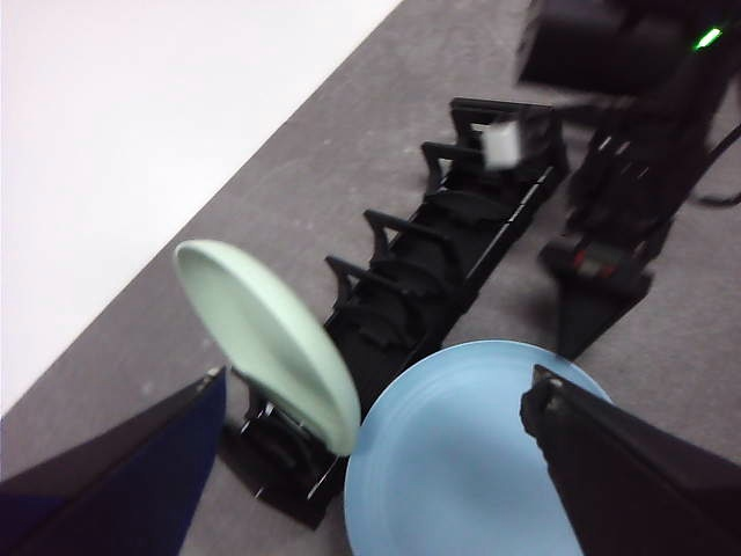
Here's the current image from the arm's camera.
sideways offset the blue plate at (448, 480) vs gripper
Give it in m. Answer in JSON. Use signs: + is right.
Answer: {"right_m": 0.052}
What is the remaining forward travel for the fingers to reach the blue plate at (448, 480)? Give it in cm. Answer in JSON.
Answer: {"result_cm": 20.0}
